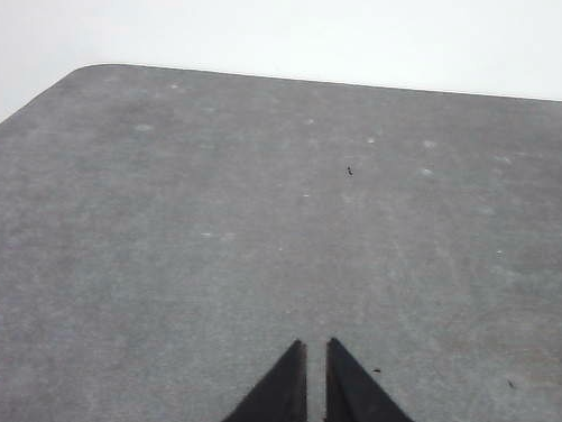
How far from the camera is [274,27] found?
68.3 centimetres

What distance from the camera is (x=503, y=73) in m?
0.704

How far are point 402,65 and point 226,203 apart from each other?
0.408 m

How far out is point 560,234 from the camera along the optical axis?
401 mm

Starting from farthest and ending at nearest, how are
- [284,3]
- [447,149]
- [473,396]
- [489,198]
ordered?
[284,3] → [447,149] → [489,198] → [473,396]

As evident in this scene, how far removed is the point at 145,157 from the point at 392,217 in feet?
0.756

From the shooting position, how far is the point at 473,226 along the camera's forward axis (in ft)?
1.328

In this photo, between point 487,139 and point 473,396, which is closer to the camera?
point 473,396

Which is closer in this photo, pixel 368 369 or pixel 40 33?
pixel 368 369

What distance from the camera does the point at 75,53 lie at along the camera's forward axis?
70.6 cm

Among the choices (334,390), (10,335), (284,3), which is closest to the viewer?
(334,390)

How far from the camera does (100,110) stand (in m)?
0.572

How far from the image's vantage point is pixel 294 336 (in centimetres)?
28.9

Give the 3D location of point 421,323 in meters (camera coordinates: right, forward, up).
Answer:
(0.085, 0.302, -0.069)

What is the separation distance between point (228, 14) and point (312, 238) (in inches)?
16.36

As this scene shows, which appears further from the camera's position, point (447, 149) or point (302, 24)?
point (302, 24)

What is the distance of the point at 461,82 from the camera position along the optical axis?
0.713 meters

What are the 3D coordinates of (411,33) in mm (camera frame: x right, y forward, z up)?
(173, 680, 236)

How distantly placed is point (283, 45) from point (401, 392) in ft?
1.779

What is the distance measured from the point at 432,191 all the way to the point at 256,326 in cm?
23.3

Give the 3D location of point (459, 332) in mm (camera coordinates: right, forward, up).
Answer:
(107, 297, -73)

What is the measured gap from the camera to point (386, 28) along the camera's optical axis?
2.222 ft

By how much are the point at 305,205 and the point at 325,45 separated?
35.3cm
